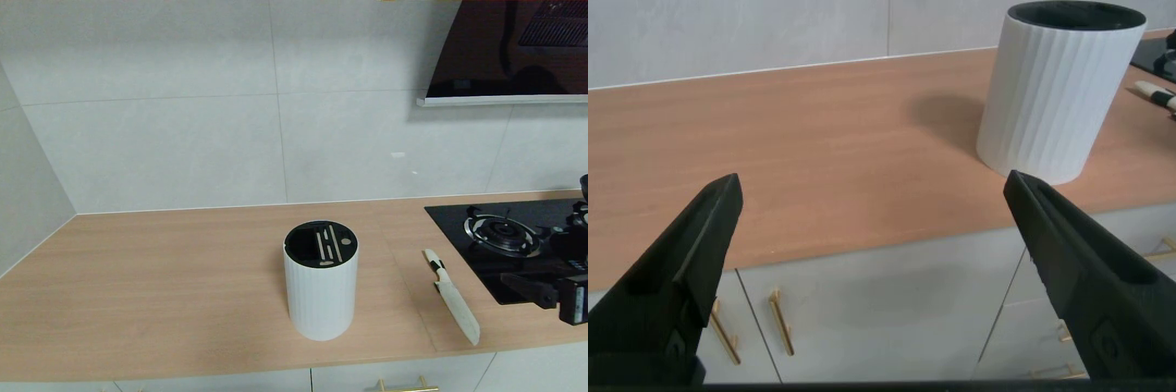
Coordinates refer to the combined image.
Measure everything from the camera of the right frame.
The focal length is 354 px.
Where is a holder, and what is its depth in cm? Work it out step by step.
Position in the image: (1058, 93)
Edges: (993, 74), (1110, 101)
Size in pixels = √((1110 - 993)² + (101 - 74)²) = 120 px
True size ≈ 13.7 cm
Depth = focal length × true size / size in pixels = 354 × 13.7 / 120 = 40.4 cm
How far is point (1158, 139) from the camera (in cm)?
54.9
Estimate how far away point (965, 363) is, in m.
0.778
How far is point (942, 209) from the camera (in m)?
0.440
